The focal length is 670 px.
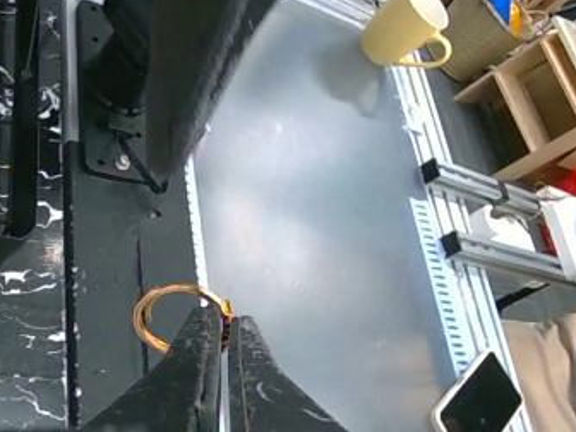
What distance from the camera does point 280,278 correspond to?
2.195ft

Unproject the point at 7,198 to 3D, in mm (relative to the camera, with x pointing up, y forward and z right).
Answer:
(14, 516, -223)

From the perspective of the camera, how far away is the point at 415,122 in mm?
985

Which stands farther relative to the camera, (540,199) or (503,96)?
(503,96)

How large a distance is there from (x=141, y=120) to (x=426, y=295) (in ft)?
1.316

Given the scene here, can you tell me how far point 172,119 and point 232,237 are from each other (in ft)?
1.638

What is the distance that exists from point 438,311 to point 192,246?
1.136 ft

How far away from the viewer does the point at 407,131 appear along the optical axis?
37.76 inches

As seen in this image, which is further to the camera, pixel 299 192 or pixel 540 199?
pixel 540 199

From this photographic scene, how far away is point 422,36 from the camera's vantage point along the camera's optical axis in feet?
3.071

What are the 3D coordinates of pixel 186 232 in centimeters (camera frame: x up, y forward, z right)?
(-1.5, 61.4, -9.5)

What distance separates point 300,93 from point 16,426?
0.532 metres

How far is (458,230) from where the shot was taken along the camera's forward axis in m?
0.880

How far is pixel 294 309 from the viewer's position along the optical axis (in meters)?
0.663

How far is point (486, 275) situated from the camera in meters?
0.922

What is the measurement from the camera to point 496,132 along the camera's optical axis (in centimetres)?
310.4

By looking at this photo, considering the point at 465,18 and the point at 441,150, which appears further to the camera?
the point at 465,18

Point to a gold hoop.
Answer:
(167, 290)
